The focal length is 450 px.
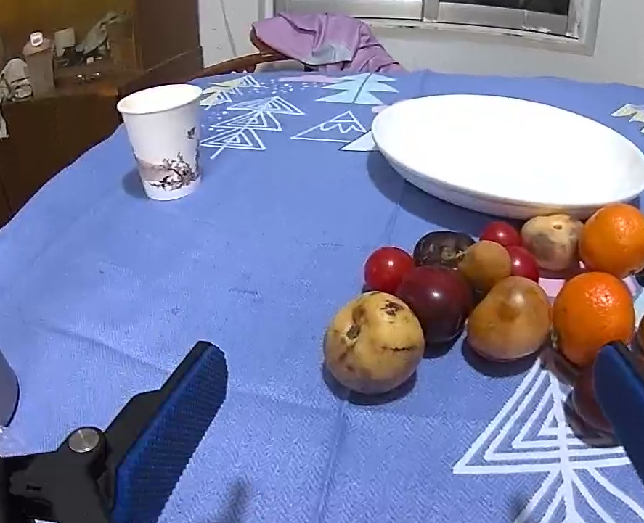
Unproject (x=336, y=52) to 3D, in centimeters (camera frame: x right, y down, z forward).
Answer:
(2.3, -55.9, 111.1)

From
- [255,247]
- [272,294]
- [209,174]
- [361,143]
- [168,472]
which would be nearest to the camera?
[168,472]

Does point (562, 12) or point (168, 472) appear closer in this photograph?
point (168, 472)

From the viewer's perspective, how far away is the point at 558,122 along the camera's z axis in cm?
42.1

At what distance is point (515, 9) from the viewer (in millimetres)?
1305

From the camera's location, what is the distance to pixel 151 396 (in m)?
0.091

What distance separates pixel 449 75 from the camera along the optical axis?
2.054ft

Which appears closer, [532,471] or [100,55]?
[532,471]

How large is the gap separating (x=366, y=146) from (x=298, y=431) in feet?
1.043

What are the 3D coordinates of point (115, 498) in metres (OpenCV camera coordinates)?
(-0.038, 0.041, 0.064)

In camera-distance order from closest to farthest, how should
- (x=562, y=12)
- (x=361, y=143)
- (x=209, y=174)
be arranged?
1. (x=209, y=174)
2. (x=361, y=143)
3. (x=562, y=12)

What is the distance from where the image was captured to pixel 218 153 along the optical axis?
443 millimetres

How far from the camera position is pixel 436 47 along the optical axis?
1363 millimetres

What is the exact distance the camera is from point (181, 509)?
0.520ft

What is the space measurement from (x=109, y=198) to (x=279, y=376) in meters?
0.253

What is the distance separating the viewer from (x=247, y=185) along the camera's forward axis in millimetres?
383

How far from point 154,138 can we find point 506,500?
336mm

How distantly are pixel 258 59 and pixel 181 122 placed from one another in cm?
97.0

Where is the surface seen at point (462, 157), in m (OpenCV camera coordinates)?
(0.129, -0.097, 0.393)

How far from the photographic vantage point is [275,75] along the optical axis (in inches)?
26.12

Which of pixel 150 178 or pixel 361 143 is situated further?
pixel 361 143

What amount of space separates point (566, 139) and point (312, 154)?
268 millimetres

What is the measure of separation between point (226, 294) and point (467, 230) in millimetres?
171
